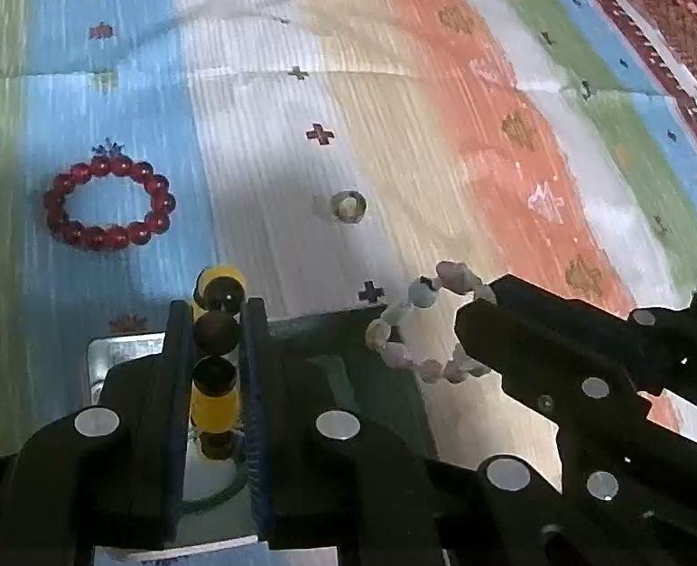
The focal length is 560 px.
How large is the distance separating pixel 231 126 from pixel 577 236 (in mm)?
288

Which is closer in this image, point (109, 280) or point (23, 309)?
point (23, 309)

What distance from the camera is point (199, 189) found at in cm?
32.7

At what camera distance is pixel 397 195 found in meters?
0.377

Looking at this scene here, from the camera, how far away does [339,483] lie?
3.03 inches

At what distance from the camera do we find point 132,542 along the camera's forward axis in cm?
6.7

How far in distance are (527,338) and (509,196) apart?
299 millimetres

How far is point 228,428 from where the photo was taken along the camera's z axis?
130 millimetres

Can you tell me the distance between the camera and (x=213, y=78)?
0.362m

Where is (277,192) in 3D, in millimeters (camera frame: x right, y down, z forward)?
(-44, -57, 344)

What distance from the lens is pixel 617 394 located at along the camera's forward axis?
0.121 m

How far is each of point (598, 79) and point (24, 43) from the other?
1.895 ft

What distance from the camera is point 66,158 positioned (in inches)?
11.83

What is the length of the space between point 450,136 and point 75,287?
0.295m

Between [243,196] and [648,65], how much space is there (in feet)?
2.019

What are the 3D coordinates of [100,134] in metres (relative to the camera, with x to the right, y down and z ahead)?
(-0.155, -0.092, 0.316)

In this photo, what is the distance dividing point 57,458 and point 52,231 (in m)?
0.253

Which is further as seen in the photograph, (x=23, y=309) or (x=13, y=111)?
(x=13, y=111)

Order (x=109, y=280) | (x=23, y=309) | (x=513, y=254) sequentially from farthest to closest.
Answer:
(x=513, y=254) → (x=109, y=280) → (x=23, y=309)

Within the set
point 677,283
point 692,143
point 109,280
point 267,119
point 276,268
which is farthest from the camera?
point 692,143

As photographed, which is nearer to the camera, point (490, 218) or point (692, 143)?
point (490, 218)

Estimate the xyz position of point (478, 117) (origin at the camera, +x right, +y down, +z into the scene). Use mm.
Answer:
(112, -132, 443)

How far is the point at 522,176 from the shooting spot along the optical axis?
0.435 m
